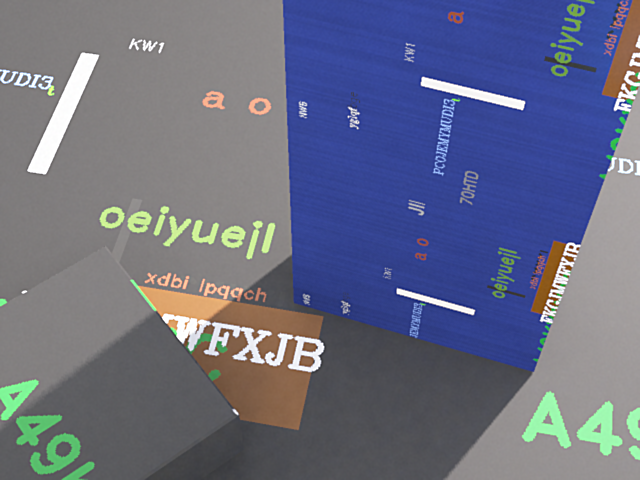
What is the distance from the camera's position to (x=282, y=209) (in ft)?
1.306

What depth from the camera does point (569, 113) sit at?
253mm

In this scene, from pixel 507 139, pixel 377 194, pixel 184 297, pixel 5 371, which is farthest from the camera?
pixel 184 297

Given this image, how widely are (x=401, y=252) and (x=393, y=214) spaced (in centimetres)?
1.9

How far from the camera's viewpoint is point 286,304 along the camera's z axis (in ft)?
1.223

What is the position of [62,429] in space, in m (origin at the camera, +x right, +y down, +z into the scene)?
(-0.080, 0.059, 0.314)

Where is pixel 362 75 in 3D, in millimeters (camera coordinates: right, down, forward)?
(11, -43, 267)

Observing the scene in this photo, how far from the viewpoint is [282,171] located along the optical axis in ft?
1.343

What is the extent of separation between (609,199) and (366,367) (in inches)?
4.87

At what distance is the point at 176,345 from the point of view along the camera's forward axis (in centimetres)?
33.1

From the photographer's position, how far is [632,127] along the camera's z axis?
0.423 m

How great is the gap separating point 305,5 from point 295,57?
0.019 metres

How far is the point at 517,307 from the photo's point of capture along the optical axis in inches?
12.90

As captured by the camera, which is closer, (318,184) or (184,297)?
(318,184)

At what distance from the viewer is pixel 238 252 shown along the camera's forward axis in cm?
38.6

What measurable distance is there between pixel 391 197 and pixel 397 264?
0.034 m

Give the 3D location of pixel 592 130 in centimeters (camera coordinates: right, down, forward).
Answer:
(6.9, -2.8, 25.5)

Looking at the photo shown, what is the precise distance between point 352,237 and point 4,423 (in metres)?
0.124

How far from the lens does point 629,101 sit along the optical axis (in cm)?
24.4

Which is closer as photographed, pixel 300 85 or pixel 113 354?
pixel 300 85

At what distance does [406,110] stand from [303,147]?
39 mm

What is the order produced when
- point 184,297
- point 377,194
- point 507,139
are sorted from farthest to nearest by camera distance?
point 184,297 > point 377,194 > point 507,139

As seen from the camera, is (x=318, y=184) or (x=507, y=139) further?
(x=318, y=184)
